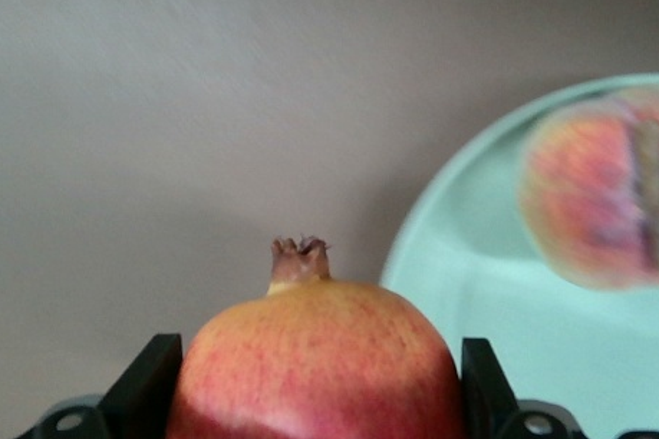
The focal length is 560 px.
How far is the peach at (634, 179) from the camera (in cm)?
18.8
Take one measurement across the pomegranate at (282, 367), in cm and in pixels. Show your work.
True size ≈ 6.5 cm
Edges: (181, 367), (454, 367)
Size in pixels = 454 − 181 = 273 px
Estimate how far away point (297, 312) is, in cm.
12.8
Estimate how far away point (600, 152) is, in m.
0.18
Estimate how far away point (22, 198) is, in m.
0.27
